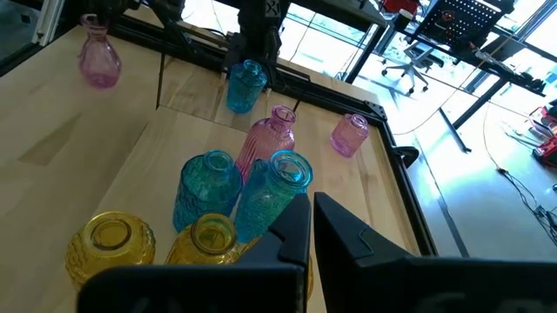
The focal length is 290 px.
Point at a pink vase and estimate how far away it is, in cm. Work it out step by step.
Pixel: (99, 60)
Edges: (99, 24), (99, 88)
Size in the image = 88 - 24 = 64 px
Real size ≈ 10.5 cm
Distance from the camera = focal length × real size / size in the image = 290 × 10.5 / 64 = 47.6 cm
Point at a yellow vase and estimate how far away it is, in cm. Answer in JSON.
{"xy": [113, 243], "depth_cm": 20.2}
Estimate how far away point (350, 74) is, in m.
2.823
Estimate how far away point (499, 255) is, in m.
1.989
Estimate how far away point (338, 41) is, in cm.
363.3
